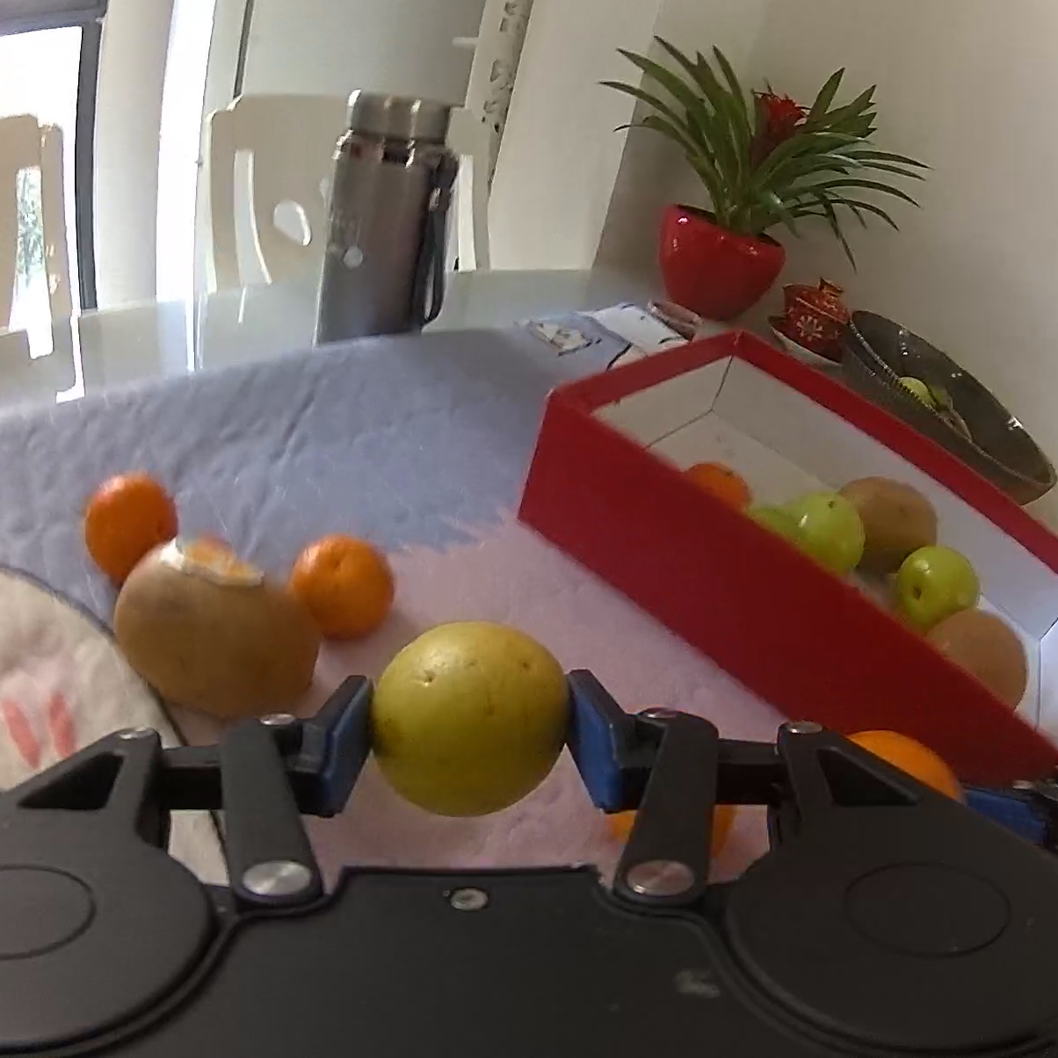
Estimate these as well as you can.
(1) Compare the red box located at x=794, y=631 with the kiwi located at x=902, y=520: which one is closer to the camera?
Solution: The red box
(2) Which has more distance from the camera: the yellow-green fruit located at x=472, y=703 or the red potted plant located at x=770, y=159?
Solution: The red potted plant
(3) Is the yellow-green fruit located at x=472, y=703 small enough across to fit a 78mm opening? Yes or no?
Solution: Yes
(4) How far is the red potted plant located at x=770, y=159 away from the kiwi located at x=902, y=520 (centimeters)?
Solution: 48cm
